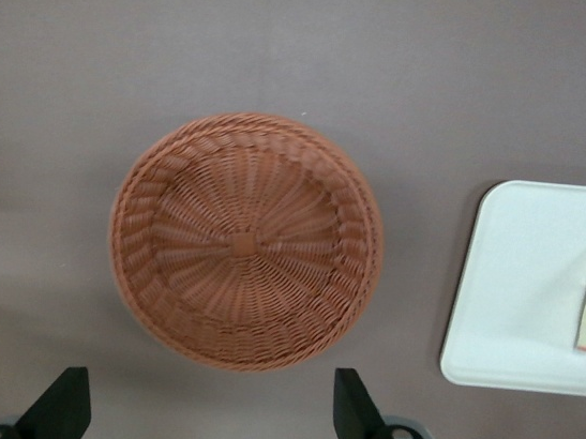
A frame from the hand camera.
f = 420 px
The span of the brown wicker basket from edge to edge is 28.7 centimeters.
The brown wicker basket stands 6.0 centimeters high.
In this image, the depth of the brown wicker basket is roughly 48.7 centimeters.
